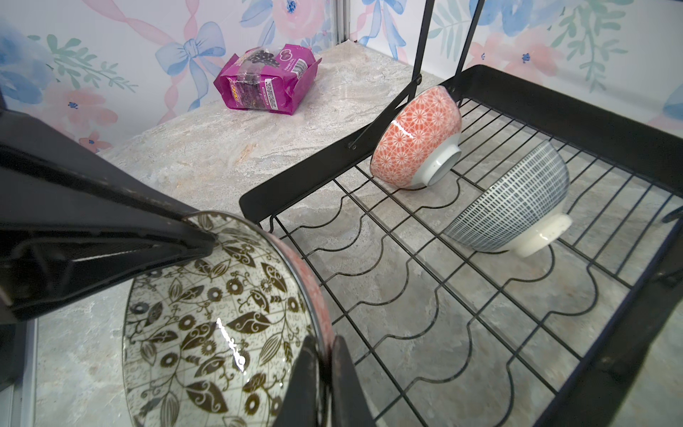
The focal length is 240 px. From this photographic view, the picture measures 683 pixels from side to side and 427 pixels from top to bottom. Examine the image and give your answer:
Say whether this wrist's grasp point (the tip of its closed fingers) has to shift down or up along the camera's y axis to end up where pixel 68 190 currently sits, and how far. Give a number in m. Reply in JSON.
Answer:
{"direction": "up", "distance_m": 0.058}

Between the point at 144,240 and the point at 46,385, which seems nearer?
the point at 144,240

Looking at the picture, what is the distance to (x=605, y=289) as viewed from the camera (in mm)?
233

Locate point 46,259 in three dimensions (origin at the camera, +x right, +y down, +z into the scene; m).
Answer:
(-0.111, 0.017, 0.094)

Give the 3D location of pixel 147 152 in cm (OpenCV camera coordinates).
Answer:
(-32.6, -10.4, 43.5)

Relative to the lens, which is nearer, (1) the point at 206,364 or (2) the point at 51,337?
(1) the point at 206,364

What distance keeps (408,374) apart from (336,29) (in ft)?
2.48

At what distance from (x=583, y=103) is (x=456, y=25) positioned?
267 mm

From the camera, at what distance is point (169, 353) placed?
0.462ft

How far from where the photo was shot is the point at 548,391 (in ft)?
0.64

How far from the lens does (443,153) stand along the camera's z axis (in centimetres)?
25.2

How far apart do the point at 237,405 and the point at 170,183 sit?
349mm

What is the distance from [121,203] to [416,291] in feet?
0.80

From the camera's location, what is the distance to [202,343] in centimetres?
14.8

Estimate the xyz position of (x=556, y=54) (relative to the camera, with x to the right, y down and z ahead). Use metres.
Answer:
(0.348, -0.224, 0.360)

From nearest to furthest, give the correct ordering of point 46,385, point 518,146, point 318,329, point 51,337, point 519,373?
point 318,329 < point 519,373 < point 46,385 < point 51,337 < point 518,146

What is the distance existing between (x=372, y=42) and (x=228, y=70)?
14.81 inches

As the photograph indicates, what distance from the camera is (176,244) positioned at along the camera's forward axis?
0.12 m

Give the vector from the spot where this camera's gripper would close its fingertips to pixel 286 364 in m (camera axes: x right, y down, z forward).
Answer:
(-0.024, 0.029, 0.041)

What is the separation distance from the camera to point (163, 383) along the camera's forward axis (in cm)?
13.4

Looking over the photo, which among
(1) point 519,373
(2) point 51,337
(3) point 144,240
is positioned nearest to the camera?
(3) point 144,240

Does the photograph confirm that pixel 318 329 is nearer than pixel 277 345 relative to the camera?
Yes

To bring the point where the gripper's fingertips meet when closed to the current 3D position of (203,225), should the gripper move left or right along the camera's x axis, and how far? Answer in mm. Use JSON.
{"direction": "left", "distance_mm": 63}

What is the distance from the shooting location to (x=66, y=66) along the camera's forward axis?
1.333ft

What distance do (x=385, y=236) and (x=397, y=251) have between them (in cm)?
2.2

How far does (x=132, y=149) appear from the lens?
0.44 metres

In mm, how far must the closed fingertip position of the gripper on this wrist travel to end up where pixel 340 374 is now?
25
